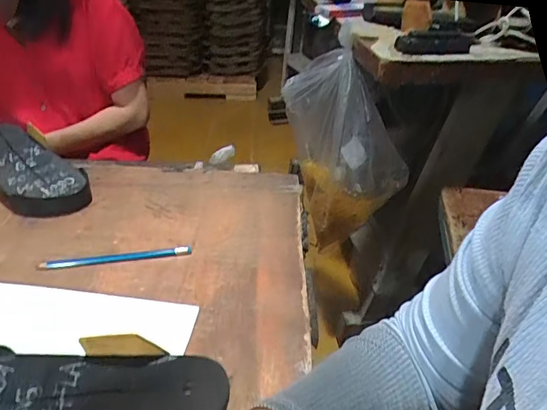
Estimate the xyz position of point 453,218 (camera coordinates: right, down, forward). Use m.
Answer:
(0.284, 0.022, 0.723)

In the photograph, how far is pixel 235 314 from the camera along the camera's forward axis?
486mm

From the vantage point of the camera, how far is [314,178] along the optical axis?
1030 millimetres

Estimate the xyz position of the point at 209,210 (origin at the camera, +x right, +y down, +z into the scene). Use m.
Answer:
(-0.091, 0.008, 0.649)

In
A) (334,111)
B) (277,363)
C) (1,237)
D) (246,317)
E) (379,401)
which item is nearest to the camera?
(379,401)

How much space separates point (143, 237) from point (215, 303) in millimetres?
153

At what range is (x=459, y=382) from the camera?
0.34 meters

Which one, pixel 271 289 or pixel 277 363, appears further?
pixel 271 289

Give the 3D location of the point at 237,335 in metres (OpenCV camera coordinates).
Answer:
(-0.036, 0.131, 0.463)

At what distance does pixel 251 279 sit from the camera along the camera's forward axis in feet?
1.77

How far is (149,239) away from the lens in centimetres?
59.4

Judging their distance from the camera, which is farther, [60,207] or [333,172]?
[333,172]

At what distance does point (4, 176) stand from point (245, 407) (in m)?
0.49

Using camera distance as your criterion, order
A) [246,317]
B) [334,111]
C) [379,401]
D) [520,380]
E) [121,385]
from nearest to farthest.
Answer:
[520,380]
[379,401]
[121,385]
[246,317]
[334,111]

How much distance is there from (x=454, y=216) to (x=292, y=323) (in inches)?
14.93

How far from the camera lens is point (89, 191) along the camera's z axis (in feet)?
2.13

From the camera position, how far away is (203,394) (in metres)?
0.36

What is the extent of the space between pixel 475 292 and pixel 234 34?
2487 mm

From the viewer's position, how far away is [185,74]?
283.0 centimetres

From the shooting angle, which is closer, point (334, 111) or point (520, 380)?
point (520, 380)

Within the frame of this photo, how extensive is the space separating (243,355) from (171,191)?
329 mm

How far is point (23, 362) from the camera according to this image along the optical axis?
38.8 centimetres

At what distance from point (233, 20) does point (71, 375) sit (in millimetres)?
2339
